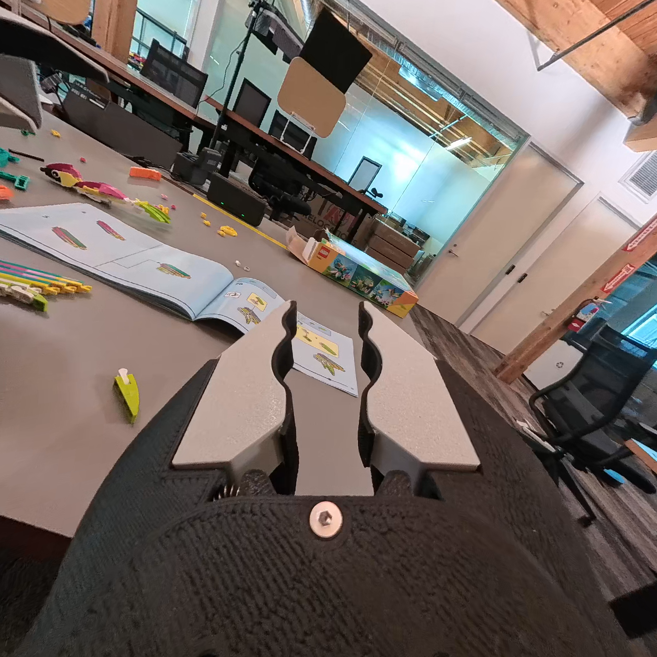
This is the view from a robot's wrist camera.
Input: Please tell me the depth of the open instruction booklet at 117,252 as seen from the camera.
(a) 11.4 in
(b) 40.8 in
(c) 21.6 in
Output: a
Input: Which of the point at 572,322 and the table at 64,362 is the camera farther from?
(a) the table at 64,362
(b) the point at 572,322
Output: b
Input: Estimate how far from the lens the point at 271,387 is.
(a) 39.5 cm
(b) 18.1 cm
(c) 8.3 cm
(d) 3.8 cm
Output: c
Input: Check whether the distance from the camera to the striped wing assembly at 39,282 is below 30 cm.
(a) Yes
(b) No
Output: a
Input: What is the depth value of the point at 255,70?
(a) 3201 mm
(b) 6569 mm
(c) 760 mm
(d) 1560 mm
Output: a
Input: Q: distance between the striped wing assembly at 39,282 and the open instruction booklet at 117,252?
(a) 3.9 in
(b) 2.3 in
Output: a
